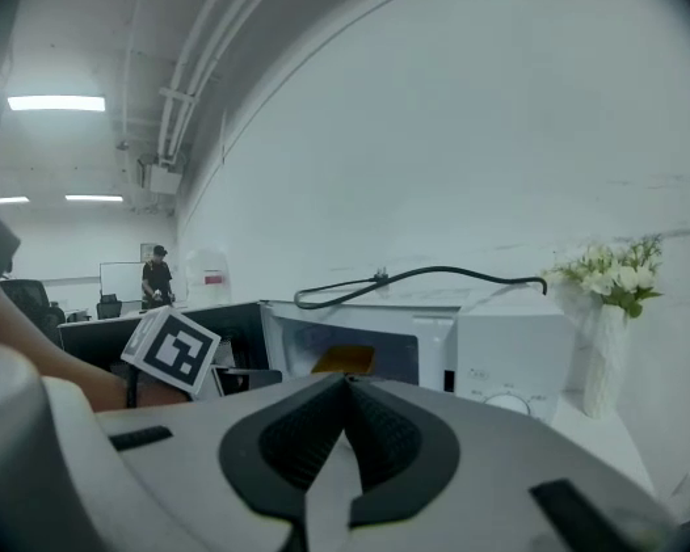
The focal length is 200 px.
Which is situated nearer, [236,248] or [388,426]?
[388,426]

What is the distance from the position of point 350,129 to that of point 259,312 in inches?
25.49

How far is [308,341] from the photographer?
471mm

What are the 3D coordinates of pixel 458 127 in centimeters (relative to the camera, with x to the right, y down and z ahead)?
(28.1, -36.6, 38.0)

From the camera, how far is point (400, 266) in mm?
513

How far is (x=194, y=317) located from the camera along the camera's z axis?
11.08 inches

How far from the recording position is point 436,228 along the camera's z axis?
17.64 inches

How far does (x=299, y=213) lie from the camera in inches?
30.78

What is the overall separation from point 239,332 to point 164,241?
17.086 ft

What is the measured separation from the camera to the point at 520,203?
324 mm

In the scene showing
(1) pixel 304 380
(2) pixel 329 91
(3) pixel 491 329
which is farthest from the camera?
(2) pixel 329 91

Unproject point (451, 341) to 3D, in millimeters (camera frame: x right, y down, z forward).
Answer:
(97, 60, 162)

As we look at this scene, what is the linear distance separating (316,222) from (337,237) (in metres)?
0.13

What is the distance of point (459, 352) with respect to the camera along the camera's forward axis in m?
0.13

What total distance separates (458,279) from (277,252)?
77.4 cm

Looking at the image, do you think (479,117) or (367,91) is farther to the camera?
(367,91)

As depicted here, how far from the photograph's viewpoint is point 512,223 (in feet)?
1.11

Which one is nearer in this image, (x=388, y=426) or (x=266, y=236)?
(x=388, y=426)

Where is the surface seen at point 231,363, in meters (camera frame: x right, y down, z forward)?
(-0.216, 0.168, 0.330)

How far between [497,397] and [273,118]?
1392 millimetres

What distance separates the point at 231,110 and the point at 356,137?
6.025ft

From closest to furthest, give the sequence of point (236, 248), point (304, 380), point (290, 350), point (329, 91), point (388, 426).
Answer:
point (388, 426) → point (304, 380) → point (290, 350) → point (329, 91) → point (236, 248)

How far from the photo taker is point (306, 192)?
2.462 feet
